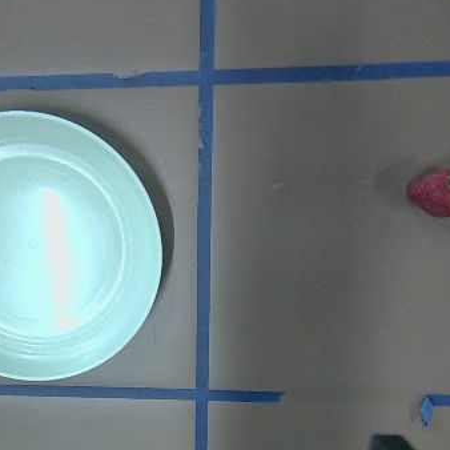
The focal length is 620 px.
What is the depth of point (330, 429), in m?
0.49
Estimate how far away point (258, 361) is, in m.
0.48
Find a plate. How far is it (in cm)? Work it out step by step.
Pixel: (27, 245)
Edge pixels: (27, 112), (27, 380)
Size in the image = 380 - 112 = 268 px
Real size ≈ 19.8 cm
Depth = focal length × real size / size in the image = 620 × 19.8 / 268 = 45.8 cm
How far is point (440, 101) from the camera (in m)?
0.41
